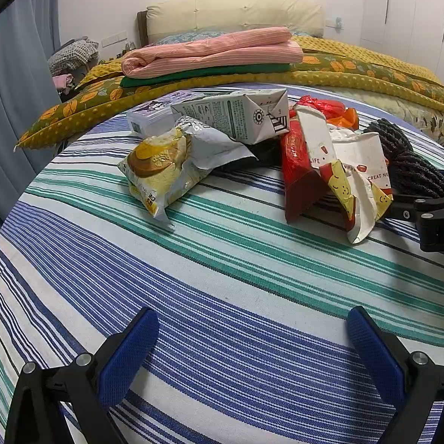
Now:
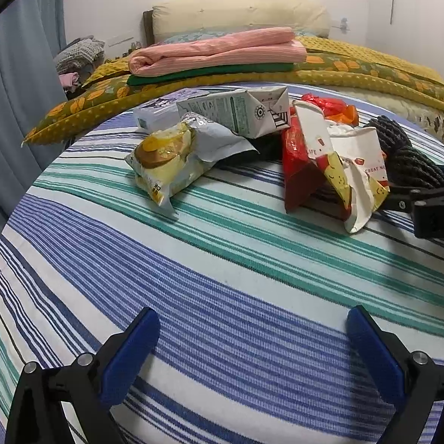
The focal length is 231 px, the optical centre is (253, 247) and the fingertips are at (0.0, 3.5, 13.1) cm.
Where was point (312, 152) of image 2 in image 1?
[315, 161]
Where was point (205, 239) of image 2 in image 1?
[203, 252]
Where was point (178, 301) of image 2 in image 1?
[176, 319]
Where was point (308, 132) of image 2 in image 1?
[311, 139]
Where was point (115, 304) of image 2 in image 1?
[111, 322]
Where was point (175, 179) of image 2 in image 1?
[170, 189]
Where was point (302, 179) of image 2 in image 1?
[303, 187]
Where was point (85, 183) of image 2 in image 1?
[78, 191]
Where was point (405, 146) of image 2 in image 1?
[407, 151]
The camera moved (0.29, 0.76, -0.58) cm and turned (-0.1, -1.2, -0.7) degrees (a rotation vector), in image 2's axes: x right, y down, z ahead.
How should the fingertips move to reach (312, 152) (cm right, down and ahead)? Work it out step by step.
Match in image 1: (315, 161)
Lens distortion: too large to triangulate
Estimated depth: about 12.0 cm
Right of the camera: about 3.4 cm
Down from the camera: about -5.4 cm
Offset = (right, down, depth) - fingertips = (3.4, -5.4, 12.0) - (0.0, 3.5, 13.1) = (3.4, -8.9, -1.1) cm
Would closing now pinch that exact spot? no
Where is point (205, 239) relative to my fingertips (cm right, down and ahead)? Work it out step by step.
Match in image 1: (203, 252)
Lens distortion: small
With the camera's turn undone = (203, 252) rotated by (0.1, 1.2, 0.7) degrees = (208, 251)
Shift in y = 251 - 239 = 12 px
Pixels from centre = 251 - 247 = 4 px
Depth = (focal length * move down - pixels from centre * move ahead) / shift = (231 * 0.76 - 4 * (-0.58)) / 12 = (175.56 - (-2.32)) / 12 = 177.88 / 12 = 14.8 cm
Right of the camera = (x - centre x) * depth / focal length = (205 - 253) * 14.8 / 231 = -3.1 cm
Down from the camera = (y - centre y) * depth / focal length = (239 - 247) * 14.8 / 231 = -0.5 cm
Offset = (right, down, depth) - fingertips = (-3.1, -0.5, 14.8) - (0.0, 3.5, 13.1) = (-3.1, -4.0, 1.7) cm
Would closing now pinch that exact spot? no
